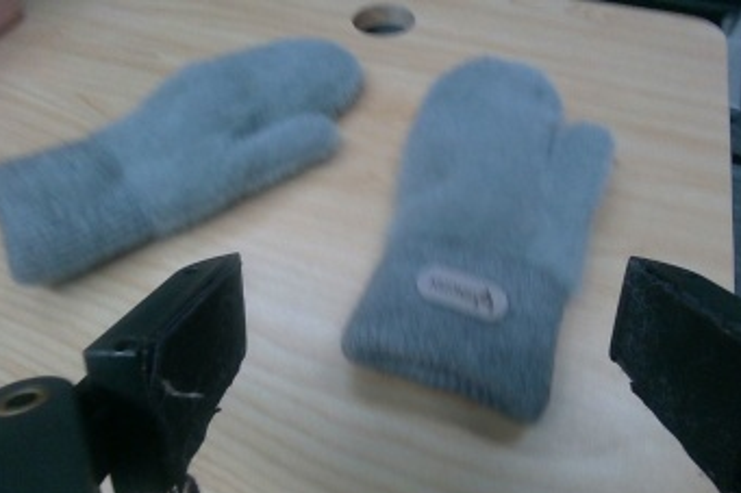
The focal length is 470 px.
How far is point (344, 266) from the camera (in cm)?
23.9
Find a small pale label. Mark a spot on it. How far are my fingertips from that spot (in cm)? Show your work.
Where the fingertips would meet: pixel (419, 287), depth ≈ 11.2 cm
Small pale label: pixel (450, 287), depth ≈ 19.0 cm
Ahead = object depth - fingertip depth = 19.0 - 11.2 = 7.8 cm
Right of the fingertips ≈ 1.9 cm
Down from the fingertips ≈ 0.5 cm
Total distance = √(ahead² + right² + down²) = √(7.8² + 1.9² + 0.5²) = 8.0 cm
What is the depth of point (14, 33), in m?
0.374
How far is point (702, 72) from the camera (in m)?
0.330
